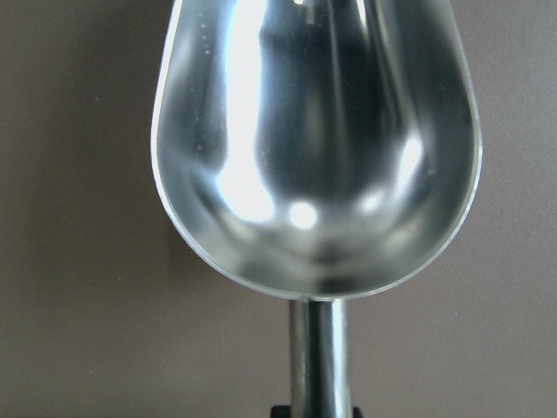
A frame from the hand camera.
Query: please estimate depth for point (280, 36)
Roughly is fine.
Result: 0.14 metres.
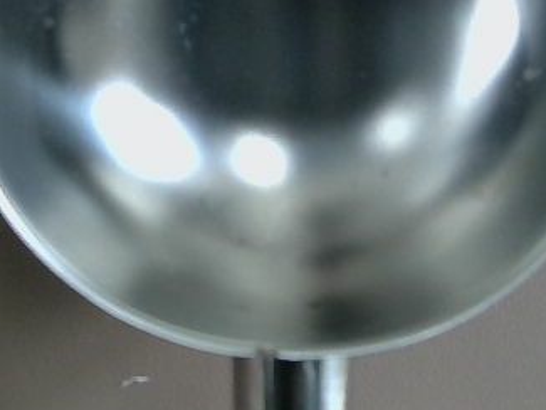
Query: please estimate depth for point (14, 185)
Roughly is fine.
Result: 0.12 metres.
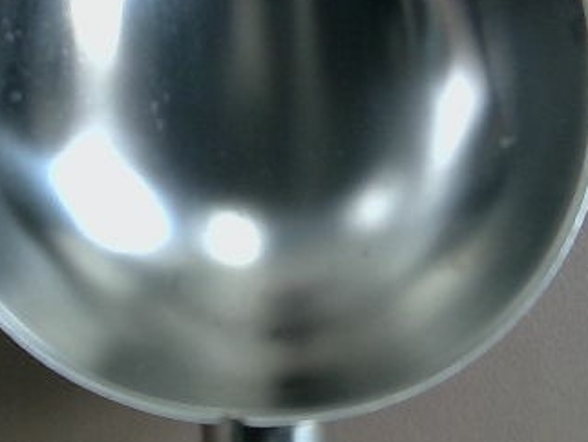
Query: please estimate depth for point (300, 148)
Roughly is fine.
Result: 0.13 metres.
